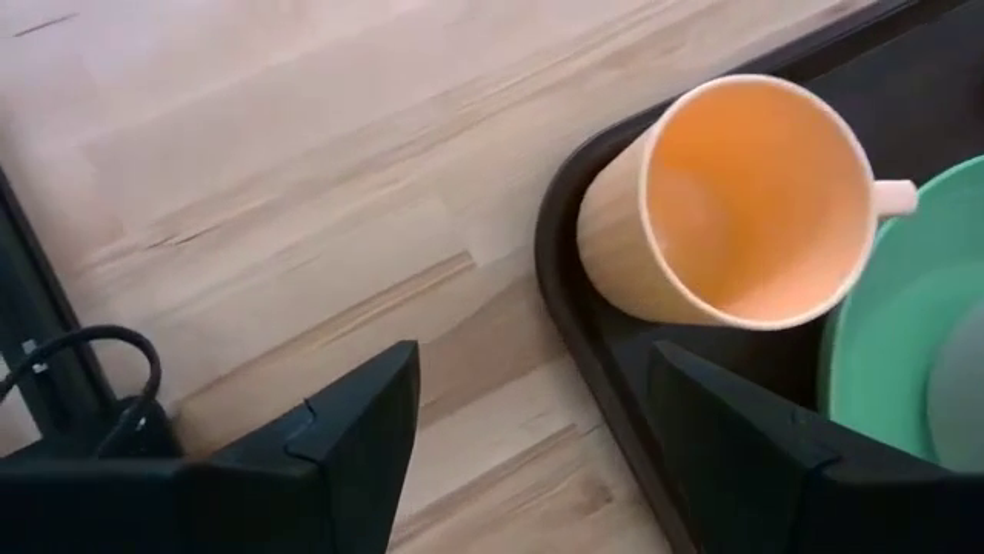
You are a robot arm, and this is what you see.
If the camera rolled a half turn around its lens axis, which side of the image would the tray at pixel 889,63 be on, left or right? left
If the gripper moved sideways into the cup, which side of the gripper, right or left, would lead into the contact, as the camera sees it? right
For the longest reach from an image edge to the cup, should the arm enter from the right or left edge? left
